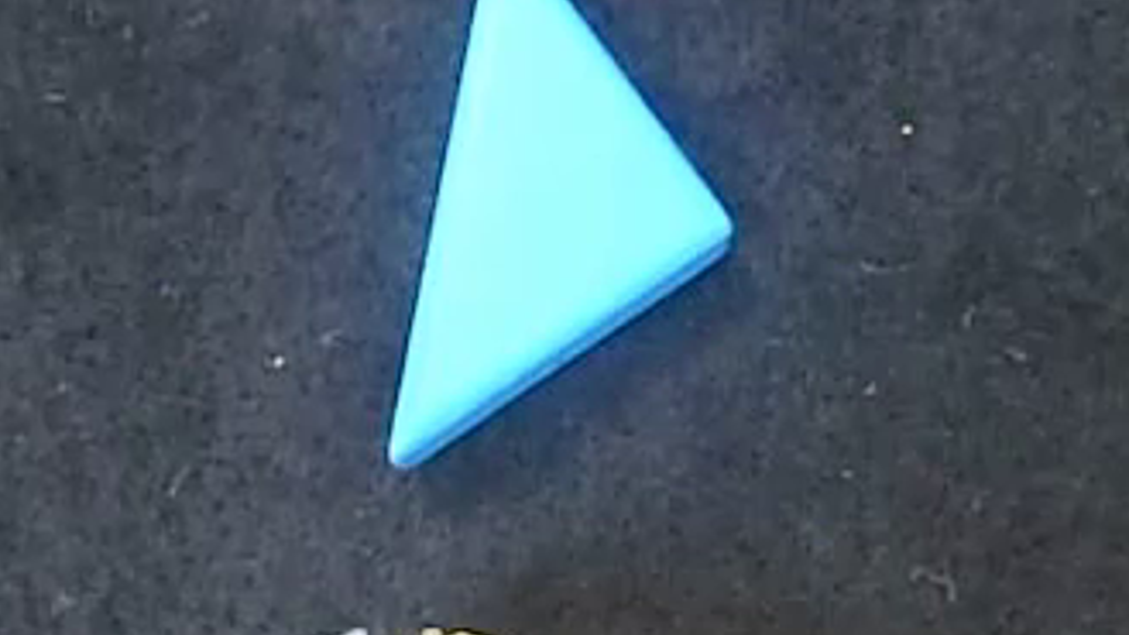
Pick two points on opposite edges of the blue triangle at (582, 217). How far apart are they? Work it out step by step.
Actual size ≈ 2.4 cm
Edges: (438, 190), (728, 246)
Size in the image = sqrt((728 - 438)^2 + (246 - 190)^2) = 295 px
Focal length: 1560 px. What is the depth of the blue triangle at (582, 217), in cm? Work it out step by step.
Depth = focal length * actual size / size in the image = 1560 * 2.4 / 295 = 12.7 cm
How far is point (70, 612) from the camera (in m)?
0.136
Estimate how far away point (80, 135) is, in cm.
13.9
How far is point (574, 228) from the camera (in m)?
0.126
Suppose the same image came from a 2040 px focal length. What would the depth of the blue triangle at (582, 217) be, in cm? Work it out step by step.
Depth = focal length * actual size / size in the image = 2040 * 2.4 / 295 = 16.6 cm
